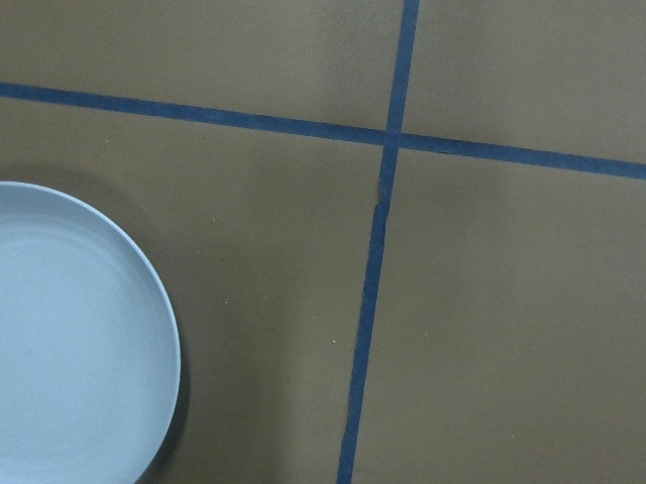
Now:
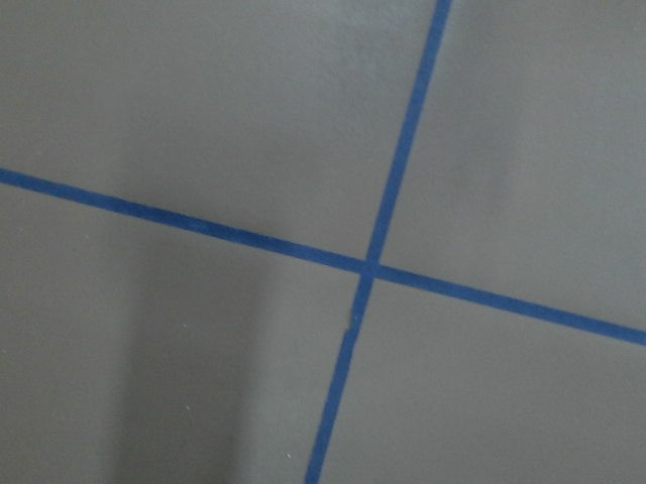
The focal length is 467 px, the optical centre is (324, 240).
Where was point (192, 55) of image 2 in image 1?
out of view
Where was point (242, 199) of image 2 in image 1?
[256, 84]
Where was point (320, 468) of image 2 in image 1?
[367, 349]
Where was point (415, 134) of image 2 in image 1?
out of view
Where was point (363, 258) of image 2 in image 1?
[384, 129]
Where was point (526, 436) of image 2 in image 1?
[577, 294]
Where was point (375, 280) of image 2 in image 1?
[400, 150]
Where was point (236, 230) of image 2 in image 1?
[254, 116]
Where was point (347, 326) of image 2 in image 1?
[378, 200]
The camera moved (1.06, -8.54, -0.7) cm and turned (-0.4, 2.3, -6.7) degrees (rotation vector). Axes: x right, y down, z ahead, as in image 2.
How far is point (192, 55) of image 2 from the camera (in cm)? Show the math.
Match in image 1: out of view, so can't triangulate
Depth by eye: about 31.8 cm
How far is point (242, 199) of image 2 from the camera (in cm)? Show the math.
Match in image 1: (256, 84)
Lens distortion: small
With the camera's turn undone = (256, 84) rotated by (0.4, -2.3, 6.7) degrees = (256, 71)
Disparity in y = 71 - 199 = -128 px
Pixels from centre = 71 - 240 = -169 px
Depth = (focal length * move down - pixels from centre * move ahead) / disparity = (467 * (-8.54) - (-169) * (-0.7)) / (-128) = (-3988.18 - 118.3) / (-128) = -4106.48 / (-128) = 32.1 cm
